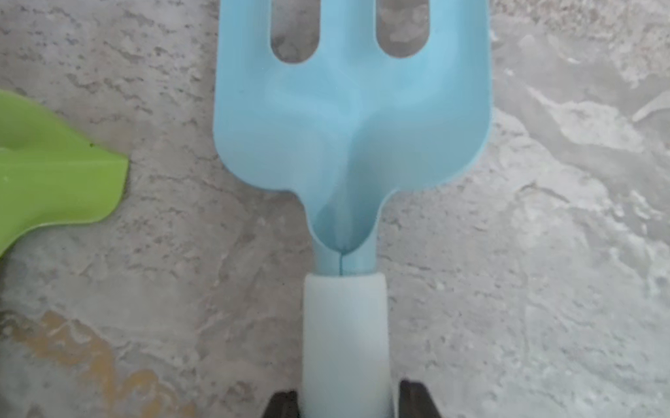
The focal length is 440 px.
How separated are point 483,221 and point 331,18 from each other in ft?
0.211

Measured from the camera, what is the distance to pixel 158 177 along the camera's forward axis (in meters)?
0.114

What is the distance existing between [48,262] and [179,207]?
0.111 ft

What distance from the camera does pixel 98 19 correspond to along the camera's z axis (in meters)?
0.117

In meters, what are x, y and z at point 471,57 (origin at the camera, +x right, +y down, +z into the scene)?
(0.036, -0.037, 0.110)

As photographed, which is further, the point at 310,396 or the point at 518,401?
the point at 518,401

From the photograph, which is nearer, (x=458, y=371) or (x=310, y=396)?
(x=310, y=396)

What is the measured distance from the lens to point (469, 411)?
112 millimetres

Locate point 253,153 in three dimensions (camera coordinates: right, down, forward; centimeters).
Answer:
(-2.0, -1.3, 11.0)

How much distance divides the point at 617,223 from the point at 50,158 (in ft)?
0.480

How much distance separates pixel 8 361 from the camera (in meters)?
0.112

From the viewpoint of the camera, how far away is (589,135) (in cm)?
11.6

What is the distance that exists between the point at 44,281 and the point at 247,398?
5.7 cm

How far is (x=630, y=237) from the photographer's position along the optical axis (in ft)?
0.376

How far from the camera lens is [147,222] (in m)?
0.114

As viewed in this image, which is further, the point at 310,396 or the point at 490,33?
the point at 490,33

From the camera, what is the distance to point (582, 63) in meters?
0.117

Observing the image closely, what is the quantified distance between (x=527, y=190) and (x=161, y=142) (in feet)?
0.317

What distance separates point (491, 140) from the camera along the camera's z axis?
115mm

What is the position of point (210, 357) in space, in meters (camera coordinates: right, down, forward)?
(-0.030, 0.033, 0.112)
